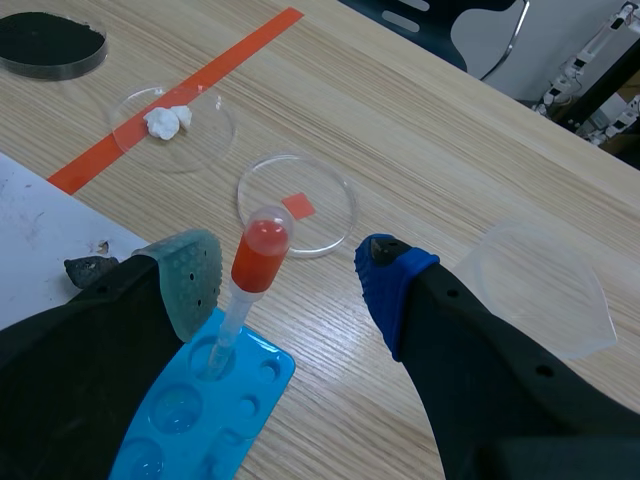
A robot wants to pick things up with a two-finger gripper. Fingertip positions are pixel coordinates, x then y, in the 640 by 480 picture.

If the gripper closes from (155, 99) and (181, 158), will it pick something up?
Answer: Yes

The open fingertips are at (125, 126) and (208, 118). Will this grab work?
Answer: Yes

